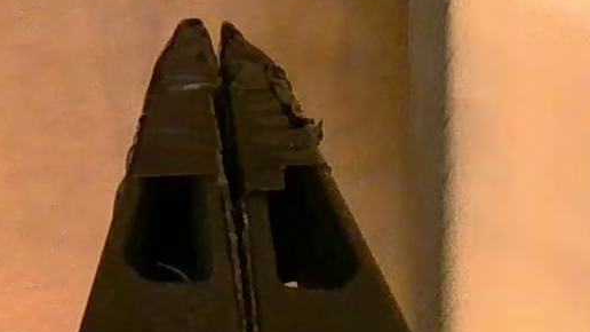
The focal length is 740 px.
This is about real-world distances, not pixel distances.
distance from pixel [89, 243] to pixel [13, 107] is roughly 0.13 metres
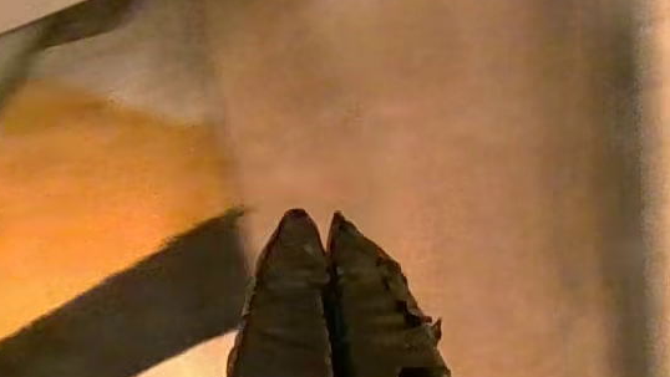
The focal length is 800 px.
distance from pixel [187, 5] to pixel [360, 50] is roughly 0.12 metres
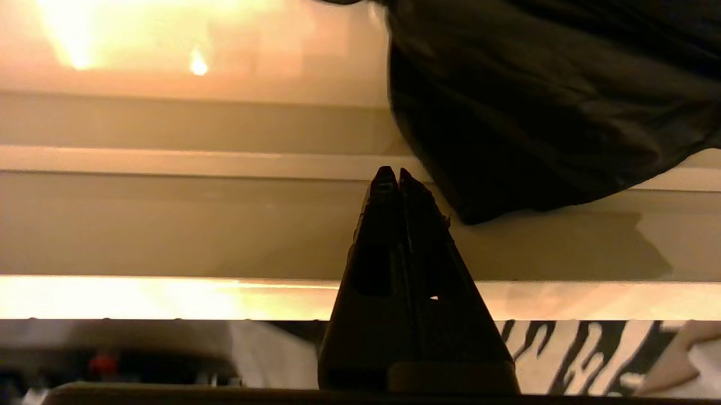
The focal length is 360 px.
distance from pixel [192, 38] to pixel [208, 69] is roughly 0.02 metres
